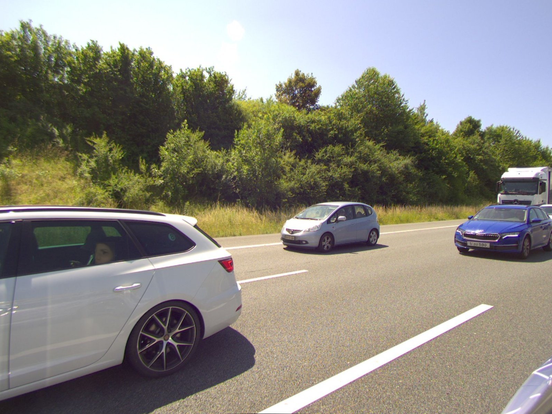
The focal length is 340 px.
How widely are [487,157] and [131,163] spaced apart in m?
48.7

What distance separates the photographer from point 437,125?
4449cm

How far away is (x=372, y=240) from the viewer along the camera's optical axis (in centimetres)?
1185

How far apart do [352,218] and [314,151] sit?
61.5ft

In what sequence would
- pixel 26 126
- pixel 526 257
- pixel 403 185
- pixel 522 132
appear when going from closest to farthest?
pixel 526 257 < pixel 26 126 < pixel 403 185 < pixel 522 132

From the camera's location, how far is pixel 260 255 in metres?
9.45

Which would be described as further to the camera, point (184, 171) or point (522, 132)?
point (522, 132)

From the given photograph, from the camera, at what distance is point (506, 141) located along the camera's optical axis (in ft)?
208

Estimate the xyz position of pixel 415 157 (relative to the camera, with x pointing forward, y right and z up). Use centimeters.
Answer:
(3471, 1403, 476)

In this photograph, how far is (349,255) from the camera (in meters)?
9.62

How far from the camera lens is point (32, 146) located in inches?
723

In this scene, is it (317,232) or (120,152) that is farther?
(120,152)

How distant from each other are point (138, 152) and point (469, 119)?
55888 millimetres

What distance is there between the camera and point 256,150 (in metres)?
24.0

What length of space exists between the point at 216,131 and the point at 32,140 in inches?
447

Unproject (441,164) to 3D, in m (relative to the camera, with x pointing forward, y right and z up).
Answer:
(36.79, 17.67, 4.41)

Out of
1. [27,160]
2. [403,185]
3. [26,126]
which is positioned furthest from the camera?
[403,185]

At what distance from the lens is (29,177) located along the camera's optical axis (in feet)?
52.4

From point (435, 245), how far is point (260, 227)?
24.6 feet

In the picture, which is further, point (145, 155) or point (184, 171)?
point (145, 155)

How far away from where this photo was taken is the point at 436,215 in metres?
28.2

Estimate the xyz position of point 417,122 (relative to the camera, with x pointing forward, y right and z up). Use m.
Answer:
(40.91, 16.82, 9.61)

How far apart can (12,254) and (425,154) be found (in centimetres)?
3820
